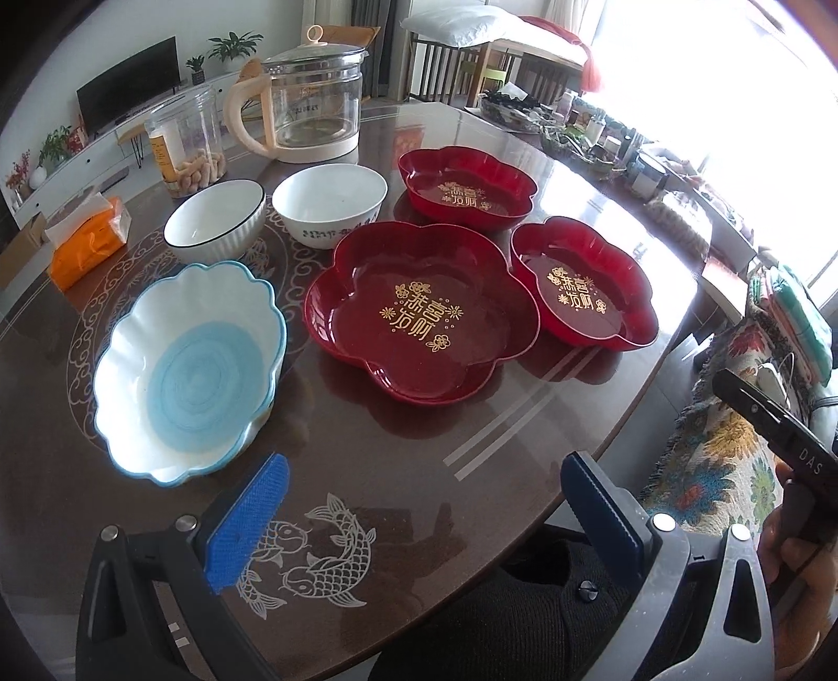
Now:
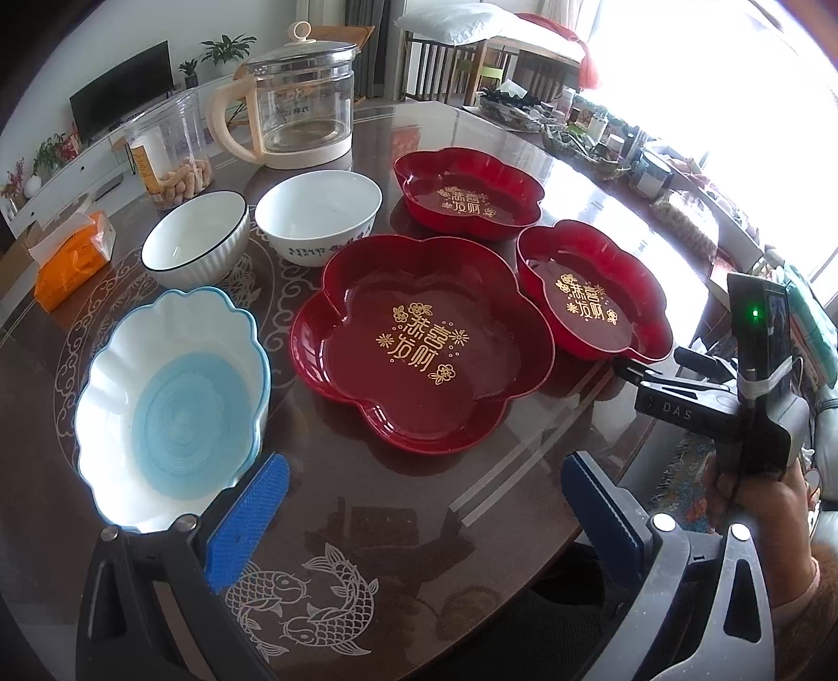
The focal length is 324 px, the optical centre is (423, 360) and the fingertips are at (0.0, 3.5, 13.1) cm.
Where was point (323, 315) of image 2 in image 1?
[333, 289]
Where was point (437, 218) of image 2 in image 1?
[437, 208]
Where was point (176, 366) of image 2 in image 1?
[195, 333]
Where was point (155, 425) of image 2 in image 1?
[172, 386]
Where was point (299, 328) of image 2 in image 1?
[311, 298]
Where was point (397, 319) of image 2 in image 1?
[398, 295]
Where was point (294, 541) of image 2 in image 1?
[297, 491]
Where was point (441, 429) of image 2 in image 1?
[437, 389]
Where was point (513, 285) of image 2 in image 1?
[505, 268]
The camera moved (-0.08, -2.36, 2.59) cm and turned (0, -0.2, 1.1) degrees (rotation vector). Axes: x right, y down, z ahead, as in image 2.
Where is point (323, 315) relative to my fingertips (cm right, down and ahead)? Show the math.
Match in image 1: (333, 289)
Lens distortion: too large to triangulate
Depth by eye ≈ 22.2 cm
Right of the camera ≈ -7.1 cm
Down from the camera ≈ -3.2 cm
Offset = (right, down, depth) − fingertips = (-7.1, -3.2, 22.2) − (0.0, 3.5, 13.1) = (-7.1, -6.7, 9.1) cm
Between the fingers? no
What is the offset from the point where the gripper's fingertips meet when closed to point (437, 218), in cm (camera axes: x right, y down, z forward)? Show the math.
Match in image 1: (437, 208)
Lens distortion: too large to triangulate
Depth by eye ≈ 29.0 cm
Right of the camera ≈ 1.3 cm
Down from the camera ≈ -13.8 cm
Offset = (right, down, depth) − fingertips = (1.3, -13.8, 29.0) − (0.0, 3.5, 13.1) = (1.3, -17.3, 15.9) cm
Between the fingers? no
